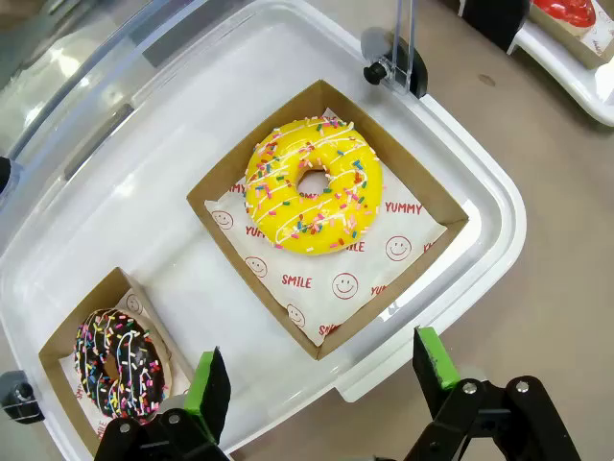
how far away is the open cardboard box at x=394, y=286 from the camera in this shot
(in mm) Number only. 218
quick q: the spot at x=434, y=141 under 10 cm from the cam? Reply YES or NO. NO
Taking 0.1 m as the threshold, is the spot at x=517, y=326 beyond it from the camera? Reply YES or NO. YES
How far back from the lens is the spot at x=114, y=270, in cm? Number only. 23.5
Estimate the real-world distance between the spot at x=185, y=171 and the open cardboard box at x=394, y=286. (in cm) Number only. 18.7
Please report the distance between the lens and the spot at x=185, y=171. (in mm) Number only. 273
